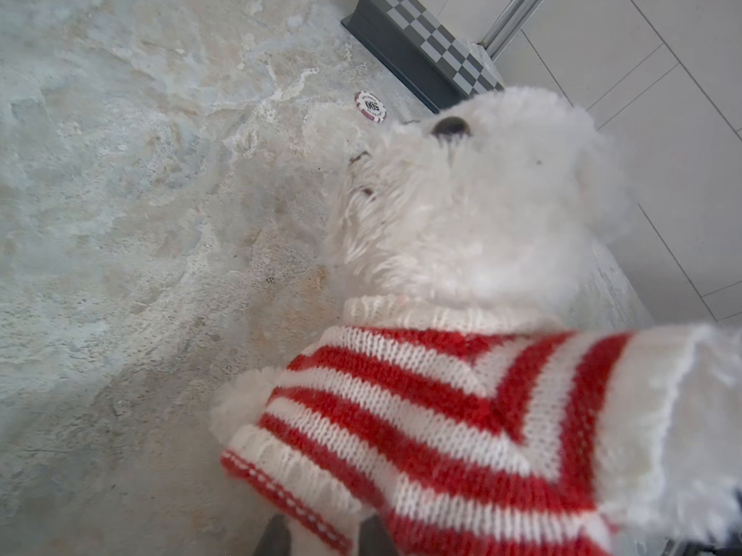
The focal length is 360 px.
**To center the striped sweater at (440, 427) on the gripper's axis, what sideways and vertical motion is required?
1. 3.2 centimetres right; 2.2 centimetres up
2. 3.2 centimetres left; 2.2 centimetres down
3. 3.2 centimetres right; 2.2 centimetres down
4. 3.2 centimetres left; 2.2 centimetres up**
1

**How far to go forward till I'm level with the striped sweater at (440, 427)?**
1.2 centimetres

